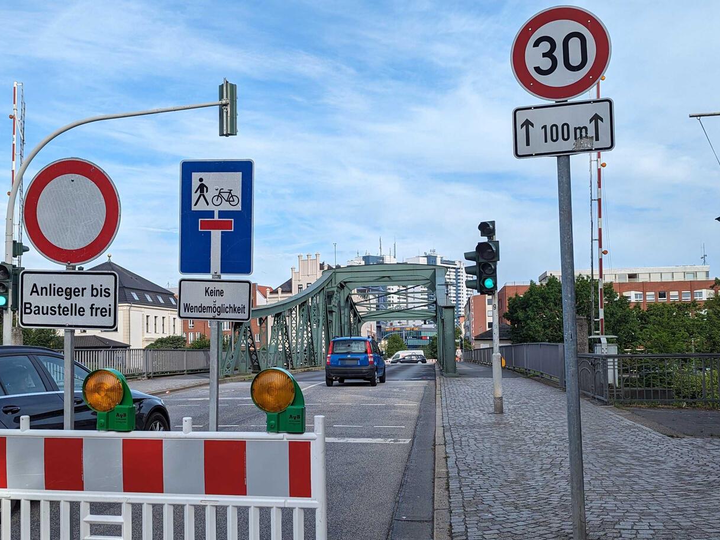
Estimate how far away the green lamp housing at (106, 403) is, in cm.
351.0
